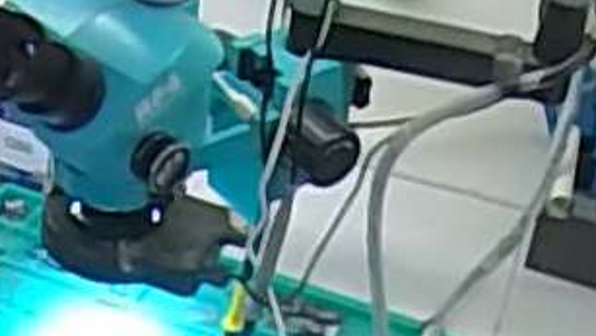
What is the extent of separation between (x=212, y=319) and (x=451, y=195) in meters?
0.284

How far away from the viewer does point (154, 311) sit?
94.7 centimetres

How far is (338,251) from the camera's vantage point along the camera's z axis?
941 mm

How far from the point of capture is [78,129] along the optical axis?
0.702 metres

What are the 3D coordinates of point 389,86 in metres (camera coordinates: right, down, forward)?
(0.063, -0.056, 0.889)

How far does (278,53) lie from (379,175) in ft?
0.375

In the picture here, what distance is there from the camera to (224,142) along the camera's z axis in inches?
32.49

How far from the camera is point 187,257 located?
80.8 cm

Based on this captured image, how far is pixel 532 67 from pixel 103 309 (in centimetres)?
35.9

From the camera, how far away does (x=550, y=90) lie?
32.43 inches

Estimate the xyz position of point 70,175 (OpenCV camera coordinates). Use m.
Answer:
(-0.135, 0.004, 0.771)

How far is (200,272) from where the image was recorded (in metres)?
0.816

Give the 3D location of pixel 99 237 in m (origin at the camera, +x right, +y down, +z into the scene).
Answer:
(-0.122, 0.043, 0.806)

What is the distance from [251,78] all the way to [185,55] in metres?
0.123

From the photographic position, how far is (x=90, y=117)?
69.7cm

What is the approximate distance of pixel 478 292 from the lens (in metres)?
0.991

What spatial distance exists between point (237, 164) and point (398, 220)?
0.305 meters
